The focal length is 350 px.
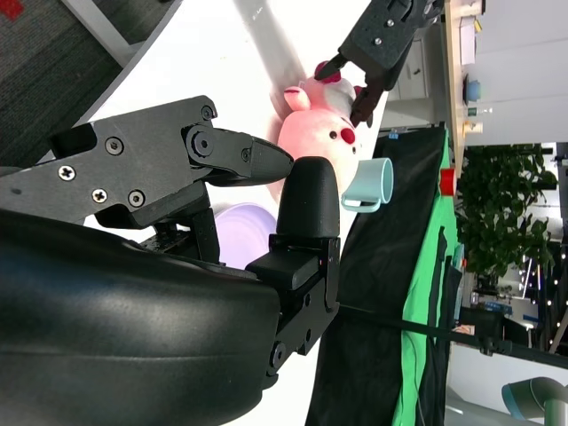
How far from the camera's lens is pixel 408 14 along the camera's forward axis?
0.336 meters

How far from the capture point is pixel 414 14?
13.30 inches

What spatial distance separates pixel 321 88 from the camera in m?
0.463
